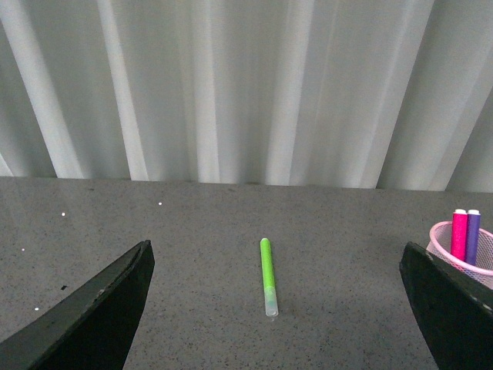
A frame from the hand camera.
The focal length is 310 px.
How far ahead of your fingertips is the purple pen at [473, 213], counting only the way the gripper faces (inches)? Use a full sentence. To be level with the purple pen at [473, 213], the gripper must still advance 9.7 in.
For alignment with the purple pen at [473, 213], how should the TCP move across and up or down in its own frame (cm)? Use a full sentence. To line the gripper up with the purple pen at [473, 213] in its own frame, it should move 28.4 cm to the right and 15.4 cm down.
